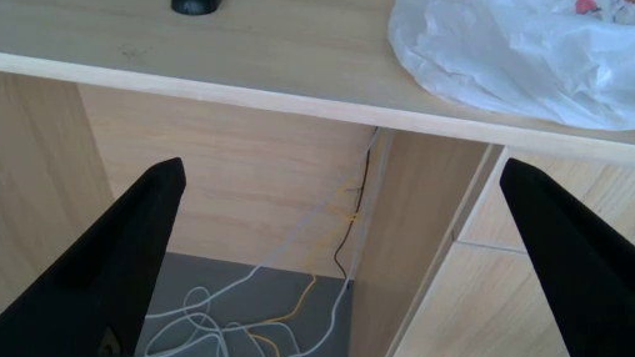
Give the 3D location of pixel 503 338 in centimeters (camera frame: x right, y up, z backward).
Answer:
(25.4, -21.9, -55.6)

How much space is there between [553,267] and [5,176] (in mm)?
929

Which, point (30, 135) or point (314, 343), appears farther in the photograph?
point (314, 343)

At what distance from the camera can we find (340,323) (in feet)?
3.896

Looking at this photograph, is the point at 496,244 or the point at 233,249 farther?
the point at 233,249

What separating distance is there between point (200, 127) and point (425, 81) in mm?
707

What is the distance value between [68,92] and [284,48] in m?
0.712

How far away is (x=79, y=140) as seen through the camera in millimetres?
958

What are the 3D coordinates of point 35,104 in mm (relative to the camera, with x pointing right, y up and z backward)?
(-554, 146, -812)

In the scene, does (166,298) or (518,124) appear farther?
(166,298)

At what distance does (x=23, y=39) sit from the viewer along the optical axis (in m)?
0.366

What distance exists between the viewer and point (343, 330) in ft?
3.860

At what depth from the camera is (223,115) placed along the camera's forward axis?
3.083 ft

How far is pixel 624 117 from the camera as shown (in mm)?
316

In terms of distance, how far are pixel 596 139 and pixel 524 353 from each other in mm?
378

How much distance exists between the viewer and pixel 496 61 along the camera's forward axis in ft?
1.040

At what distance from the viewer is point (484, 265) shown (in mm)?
454

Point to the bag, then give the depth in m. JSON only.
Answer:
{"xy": [541, 30], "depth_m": 0.280}
